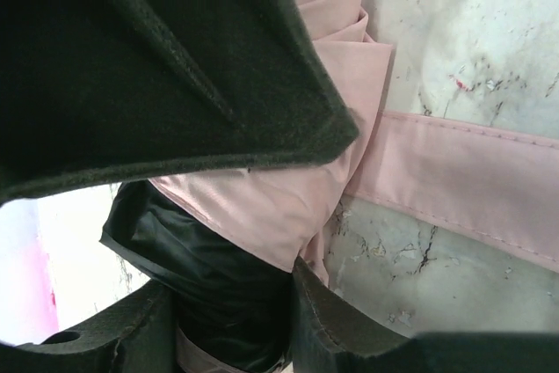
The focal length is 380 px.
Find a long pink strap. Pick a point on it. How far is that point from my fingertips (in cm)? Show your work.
Where the fingertips would meet: at (239, 263), depth ≈ 14.9 cm
Long pink strap: at (521, 191), depth ≈ 9.4 cm
Ahead = object depth - fingertip depth = 9.4 - 14.9 = -5.5 cm
Right of the fingertips ≈ 7.3 cm
Down from the fingertips ≈ -2.5 cm
Total distance = √(ahead² + right² + down²) = √((-5.5)² + 7.3² + (-2.5)²) = 9.5 cm
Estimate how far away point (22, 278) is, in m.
0.614
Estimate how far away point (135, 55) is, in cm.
6.9
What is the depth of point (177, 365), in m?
0.107
